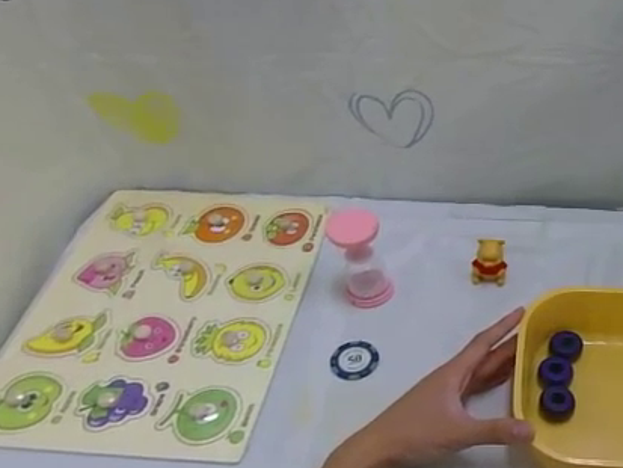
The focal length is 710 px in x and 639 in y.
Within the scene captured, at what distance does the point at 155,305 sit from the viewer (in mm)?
691

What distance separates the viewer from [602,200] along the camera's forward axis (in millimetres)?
682

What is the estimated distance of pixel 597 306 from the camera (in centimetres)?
53.9

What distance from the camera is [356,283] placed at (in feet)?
2.108

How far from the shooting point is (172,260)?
727 millimetres

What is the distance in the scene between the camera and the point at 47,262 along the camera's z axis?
76.5 centimetres

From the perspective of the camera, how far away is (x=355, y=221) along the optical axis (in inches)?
23.17

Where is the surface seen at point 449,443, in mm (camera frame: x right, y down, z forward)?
(90, 157, 469)

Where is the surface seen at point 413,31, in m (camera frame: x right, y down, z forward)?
(0.084, -0.189, 0.604)

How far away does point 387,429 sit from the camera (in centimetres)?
49.7

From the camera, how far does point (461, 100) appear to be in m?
0.647

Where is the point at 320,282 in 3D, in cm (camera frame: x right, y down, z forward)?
(1.0, 4.9, 67.1)
